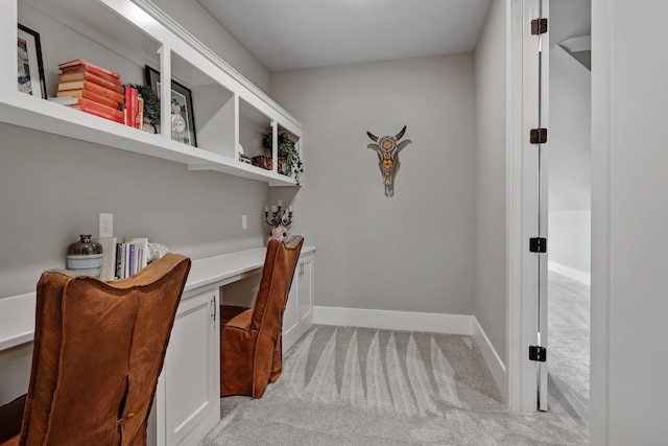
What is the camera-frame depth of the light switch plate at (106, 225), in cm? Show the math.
Edges: (105, 212), (105, 237)
Actual size parallel to the image plane: about 12.4 cm
Size in the image = 237 - 212 = 25 px
Focal length: about 340 px
Distance = focal length * actual size / size in the image = 340 * 12.4 / 25 = 168.6 cm
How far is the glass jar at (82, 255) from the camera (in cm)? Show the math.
Edges: (84, 234), (84, 274)
Actual size parallel to the image plane: about 17.7 cm
Size in the image = 274 - 234 = 40 px
Distance = focal length * actual size / size in the image = 340 * 17.7 / 40 = 150.4 cm
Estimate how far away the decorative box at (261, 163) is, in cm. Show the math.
Edges: (250, 160), (272, 163)
Actual size parallel to the image plane: about 18.3 cm
Size in the image = sqrt((272 - 250)^2 + (163 - 160)^2) = 22 px
Distance = focal length * actual size / size in the image = 340 * 18.3 / 22 = 282.8 cm
